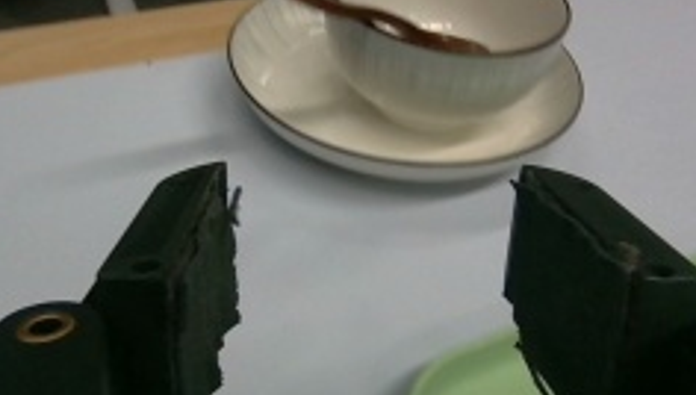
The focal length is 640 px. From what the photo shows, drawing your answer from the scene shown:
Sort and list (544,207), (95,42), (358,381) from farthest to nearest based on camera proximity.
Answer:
(95,42) > (358,381) > (544,207)

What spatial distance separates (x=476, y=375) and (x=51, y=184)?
20.0 cm

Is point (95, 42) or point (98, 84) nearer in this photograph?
point (98, 84)

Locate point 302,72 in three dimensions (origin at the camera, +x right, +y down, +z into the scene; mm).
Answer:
(-25, -69, 350)

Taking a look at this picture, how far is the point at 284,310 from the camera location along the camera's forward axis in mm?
248

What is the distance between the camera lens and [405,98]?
0.286 meters

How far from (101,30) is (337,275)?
26.5cm

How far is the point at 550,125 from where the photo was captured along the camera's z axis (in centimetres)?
31.6

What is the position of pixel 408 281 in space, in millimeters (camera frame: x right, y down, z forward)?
(24, 35, 265)

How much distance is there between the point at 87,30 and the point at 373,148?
0.752 ft

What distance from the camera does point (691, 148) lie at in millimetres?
353

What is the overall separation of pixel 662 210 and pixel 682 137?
0.070m

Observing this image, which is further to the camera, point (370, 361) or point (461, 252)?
point (461, 252)

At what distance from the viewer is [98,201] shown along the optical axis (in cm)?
27.9

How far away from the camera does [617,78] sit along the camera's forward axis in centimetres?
39.9

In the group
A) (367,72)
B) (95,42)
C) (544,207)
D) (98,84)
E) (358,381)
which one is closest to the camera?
(544,207)

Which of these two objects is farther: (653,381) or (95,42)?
(95,42)

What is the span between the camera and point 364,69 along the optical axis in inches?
11.22

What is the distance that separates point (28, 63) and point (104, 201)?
0.161 meters

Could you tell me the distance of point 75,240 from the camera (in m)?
0.261

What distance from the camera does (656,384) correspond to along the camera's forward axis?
0.261 feet

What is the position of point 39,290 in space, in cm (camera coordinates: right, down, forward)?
(-12.0, 3.6, 24.2)

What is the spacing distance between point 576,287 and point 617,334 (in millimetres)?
10
